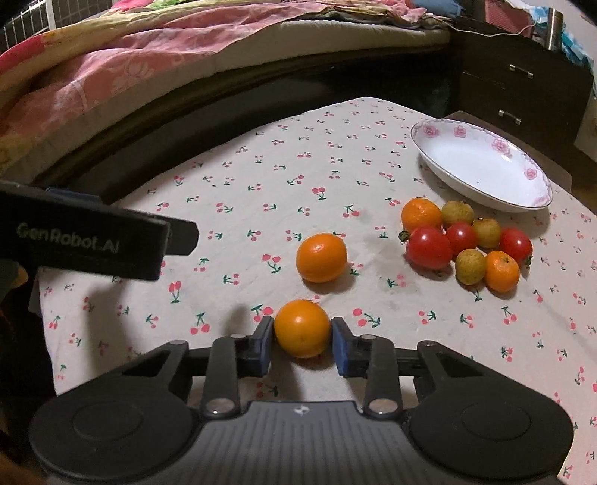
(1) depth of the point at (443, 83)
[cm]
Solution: The camera is 79.0 centimetres from the point at (443, 83).
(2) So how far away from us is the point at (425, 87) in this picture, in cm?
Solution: It's 72.8 centimetres away.
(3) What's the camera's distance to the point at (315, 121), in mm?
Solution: Estimated at 357 millimetres.
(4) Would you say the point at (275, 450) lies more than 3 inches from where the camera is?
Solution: no
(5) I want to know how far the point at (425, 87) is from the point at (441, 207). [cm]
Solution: Estimated: 76.8 centimetres.
